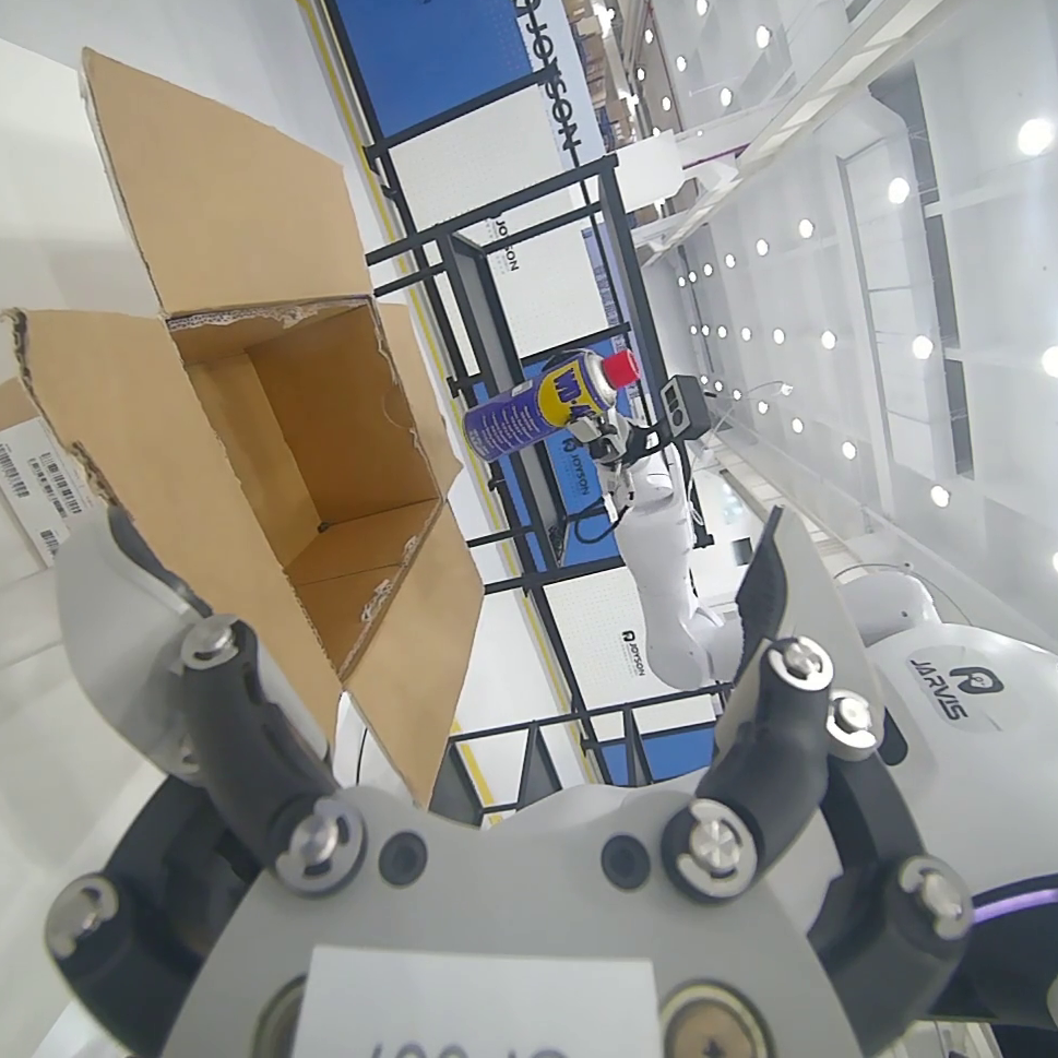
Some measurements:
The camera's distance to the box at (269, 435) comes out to 0.557 m.
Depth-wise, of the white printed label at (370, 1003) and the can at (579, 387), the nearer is the white printed label.
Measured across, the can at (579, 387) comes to 0.059 m.
